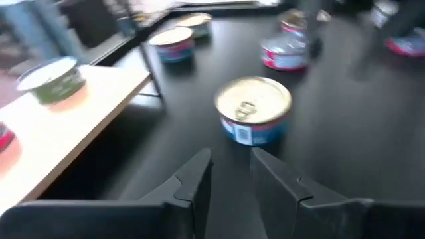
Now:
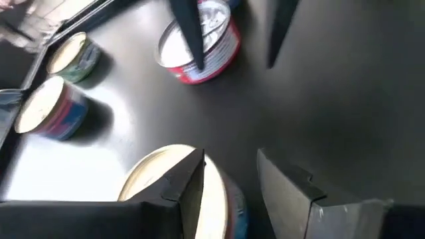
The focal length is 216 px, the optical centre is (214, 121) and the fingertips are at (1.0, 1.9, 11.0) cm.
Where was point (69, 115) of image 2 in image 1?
[183, 51]
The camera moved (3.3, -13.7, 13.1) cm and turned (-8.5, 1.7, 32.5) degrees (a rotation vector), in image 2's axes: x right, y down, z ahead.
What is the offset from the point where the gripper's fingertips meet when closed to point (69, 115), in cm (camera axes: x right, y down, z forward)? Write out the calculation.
Same point in image 1: (183, 51)
Lens distortion: small
Without the rotation = (183, 51) rotated by (8.5, -1.7, -32.5) degrees = (131, 47)
Disparity in y = 47 - 115 = -68 px
Pixels from centre = 47 - 121 = -74 px
Depth = (focal length * move down - pixels from centre * move ahead) / disparity = (216 * (-13.7) - (-74) * 13.1) / (-68) = (-2959.2 - (-969.4)) / (-68) = -1989.8 / (-68) = 29.3 cm
Right of the camera: about -19.9 cm
Down from the camera: about -0.8 cm
Offset = (right, down, depth) - fingertips = (-19.9, -0.8, 29.3) - (1.0, 1.9, 11.0) = (-20.9, -2.7, 18.3) cm
Is that point where the fingertips would close? no
